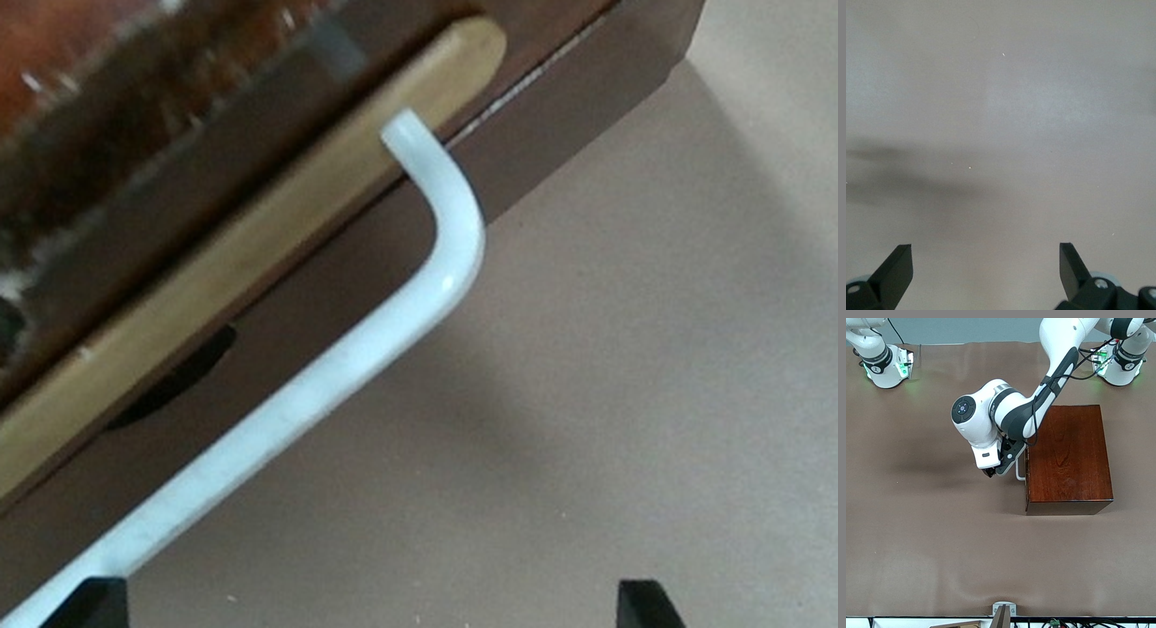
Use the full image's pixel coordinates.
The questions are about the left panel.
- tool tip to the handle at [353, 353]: 5.9 cm
